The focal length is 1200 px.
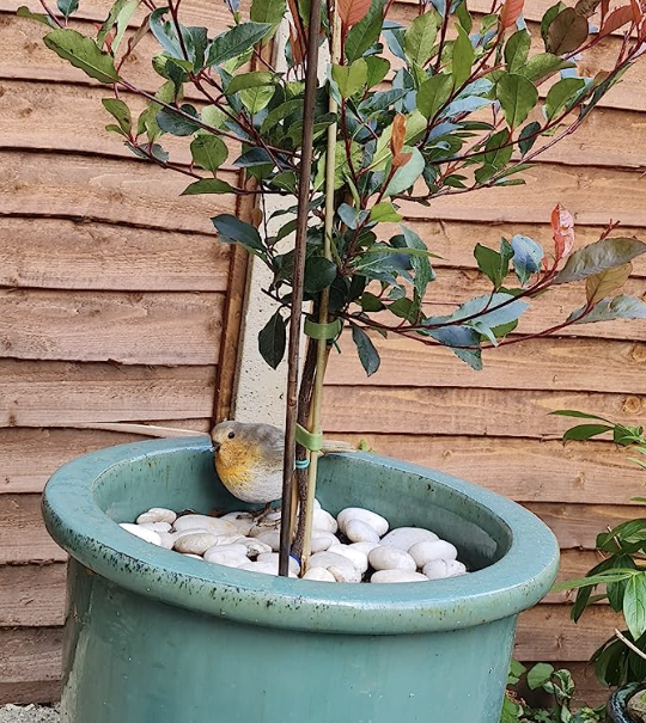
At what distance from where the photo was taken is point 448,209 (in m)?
2.47

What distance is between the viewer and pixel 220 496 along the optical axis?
1.85 m

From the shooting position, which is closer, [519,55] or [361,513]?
[519,55]

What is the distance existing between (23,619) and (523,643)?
1087 mm

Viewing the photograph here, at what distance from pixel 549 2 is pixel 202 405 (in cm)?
111

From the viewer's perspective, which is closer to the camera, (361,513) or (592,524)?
(361,513)

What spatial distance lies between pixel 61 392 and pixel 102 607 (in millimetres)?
991

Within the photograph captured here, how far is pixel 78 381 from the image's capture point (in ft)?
7.72

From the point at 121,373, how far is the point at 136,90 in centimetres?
101

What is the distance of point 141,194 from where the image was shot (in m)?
2.31

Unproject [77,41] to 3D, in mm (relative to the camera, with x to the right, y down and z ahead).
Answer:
(-287, -373, 1389)

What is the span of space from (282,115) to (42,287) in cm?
97

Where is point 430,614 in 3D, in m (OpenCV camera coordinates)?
(0.12, 0.27, 1.32)

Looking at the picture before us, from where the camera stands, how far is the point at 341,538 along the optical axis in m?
1.81

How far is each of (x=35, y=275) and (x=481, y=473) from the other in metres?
1.04

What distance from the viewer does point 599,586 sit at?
8.92 ft

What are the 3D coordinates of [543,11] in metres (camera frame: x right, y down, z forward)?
(0.46, -0.74, 2.47)

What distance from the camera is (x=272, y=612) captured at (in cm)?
128

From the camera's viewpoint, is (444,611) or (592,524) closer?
(444,611)

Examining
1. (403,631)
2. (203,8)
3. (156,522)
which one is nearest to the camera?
(403,631)

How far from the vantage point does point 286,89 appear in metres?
1.48

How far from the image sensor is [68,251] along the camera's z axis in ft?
7.51

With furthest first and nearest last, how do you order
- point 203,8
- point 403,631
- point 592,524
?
point 592,524, point 203,8, point 403,631
